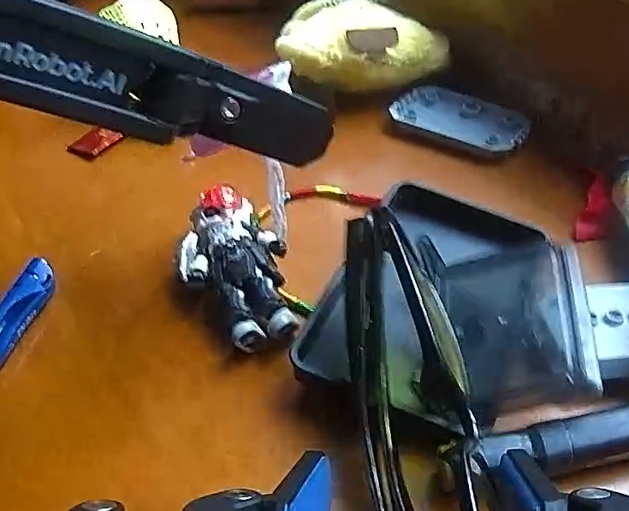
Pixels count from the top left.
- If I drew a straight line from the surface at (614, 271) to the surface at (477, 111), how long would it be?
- 12.4cm.
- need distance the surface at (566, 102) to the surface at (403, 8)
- 12.3cm.
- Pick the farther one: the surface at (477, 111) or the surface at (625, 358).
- The surface at (477, 111).
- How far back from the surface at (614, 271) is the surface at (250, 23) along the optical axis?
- 21.7cm.
